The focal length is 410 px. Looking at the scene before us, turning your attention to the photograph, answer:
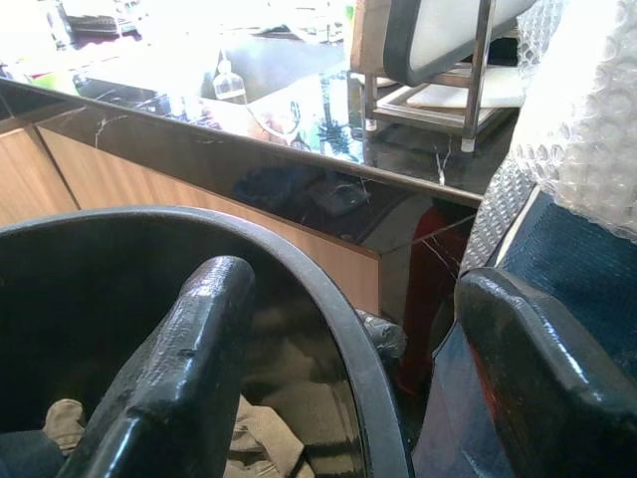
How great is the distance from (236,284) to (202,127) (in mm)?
499

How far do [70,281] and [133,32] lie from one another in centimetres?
111.5

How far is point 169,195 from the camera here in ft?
2.48

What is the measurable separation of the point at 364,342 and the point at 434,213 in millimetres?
251

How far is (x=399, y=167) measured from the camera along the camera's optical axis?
374 millimetres

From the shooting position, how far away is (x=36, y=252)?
23.3cm

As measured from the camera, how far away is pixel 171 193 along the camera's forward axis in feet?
2.44

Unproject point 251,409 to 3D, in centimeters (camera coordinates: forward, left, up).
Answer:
(25.3, 4.1, -10.9)

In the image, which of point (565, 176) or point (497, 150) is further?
point (497, 150)

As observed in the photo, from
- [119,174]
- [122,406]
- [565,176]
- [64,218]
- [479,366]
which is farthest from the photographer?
[119,174]

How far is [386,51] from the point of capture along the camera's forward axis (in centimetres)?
30.1

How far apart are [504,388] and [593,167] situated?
11.6 centimetres

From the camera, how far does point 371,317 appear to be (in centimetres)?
15.7

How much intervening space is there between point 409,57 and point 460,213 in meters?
0.13

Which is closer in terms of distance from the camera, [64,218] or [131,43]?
[64,218]

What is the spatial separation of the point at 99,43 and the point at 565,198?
1237 mm

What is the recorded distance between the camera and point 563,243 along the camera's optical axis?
19.4 cm

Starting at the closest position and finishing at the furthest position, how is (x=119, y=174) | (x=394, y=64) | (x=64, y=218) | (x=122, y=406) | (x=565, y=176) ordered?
1. (x=122, y=406)
2. (x=565, y=176)
3. (x=64, y=218)
4. (x=394, y=64)
5. (x=119, y=174)

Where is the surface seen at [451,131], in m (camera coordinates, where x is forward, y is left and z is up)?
(0.385, -0.128, 0.099)

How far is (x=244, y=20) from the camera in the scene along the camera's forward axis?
1042 mm

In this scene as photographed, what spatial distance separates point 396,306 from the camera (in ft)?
1.55

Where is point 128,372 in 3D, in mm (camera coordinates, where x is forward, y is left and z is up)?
(62, 29, -21)
